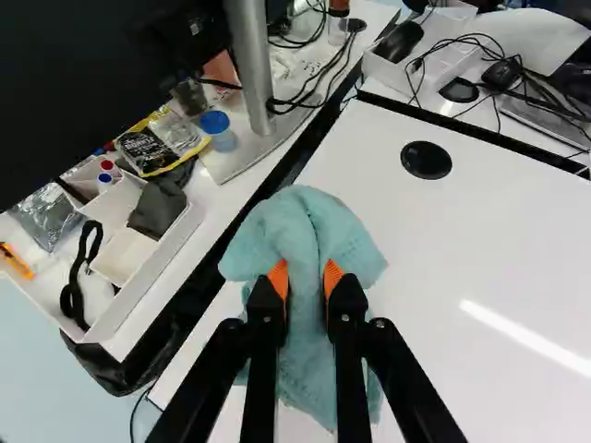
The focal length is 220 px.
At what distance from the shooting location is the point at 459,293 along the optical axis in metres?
0.291

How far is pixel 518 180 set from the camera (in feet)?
1.197

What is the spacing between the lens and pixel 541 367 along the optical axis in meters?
0.252

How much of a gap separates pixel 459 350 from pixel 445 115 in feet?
1.348

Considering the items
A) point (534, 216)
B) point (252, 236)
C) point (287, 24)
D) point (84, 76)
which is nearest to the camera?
point (252, 236)

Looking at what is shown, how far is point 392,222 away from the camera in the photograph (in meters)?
0.336

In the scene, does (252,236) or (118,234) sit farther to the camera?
(118,234)

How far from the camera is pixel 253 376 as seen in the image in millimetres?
95

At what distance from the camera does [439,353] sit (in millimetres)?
262

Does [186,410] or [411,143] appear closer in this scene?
[186,410]

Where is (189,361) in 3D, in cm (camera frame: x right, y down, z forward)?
(-13.6, 15.7, 26.1)

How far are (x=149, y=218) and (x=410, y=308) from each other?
0.398 m

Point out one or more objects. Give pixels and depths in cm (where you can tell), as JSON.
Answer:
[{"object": "silver packet", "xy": [46, 215]}, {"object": "black strap", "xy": [67, 297], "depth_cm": 32.5}, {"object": "blue-lidded jar", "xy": [214, 127], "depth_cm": 42.4}, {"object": "dark cloth", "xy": [159, 206], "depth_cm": 33.4}, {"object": "monitor", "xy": [75, 83], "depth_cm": 23.0}, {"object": "white tray", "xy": [126, 309], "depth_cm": 30.8}]

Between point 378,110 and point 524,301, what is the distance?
0.396 m

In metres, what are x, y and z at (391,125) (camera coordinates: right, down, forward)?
(0.168, -0.200, 0.421)

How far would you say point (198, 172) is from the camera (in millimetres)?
433

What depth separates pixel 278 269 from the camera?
13.1cm

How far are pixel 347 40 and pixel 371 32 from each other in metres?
0.084
